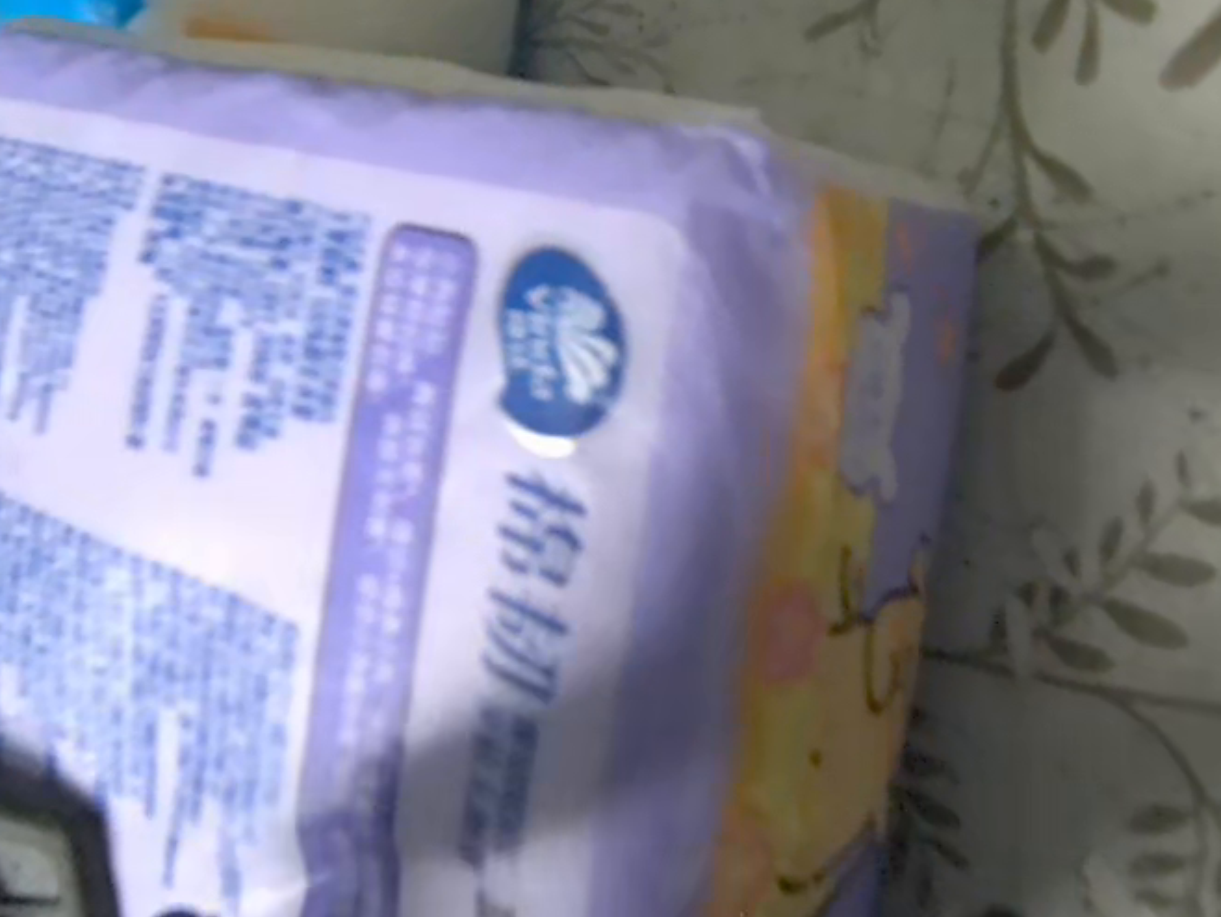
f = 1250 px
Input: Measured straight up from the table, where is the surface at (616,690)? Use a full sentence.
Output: The surface at (616,690) is 5.3 cm above the table.
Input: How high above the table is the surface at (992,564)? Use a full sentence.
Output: Relative to the table, the height of the surface at (992,564) is 0.0 cm.
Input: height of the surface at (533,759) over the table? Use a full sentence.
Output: Relative to the table, the height of the surface at (533,759) is 5.5 cm.
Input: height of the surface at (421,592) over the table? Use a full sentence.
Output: Measured up from the table, the surface at (421,592) is at 5.9 cm.
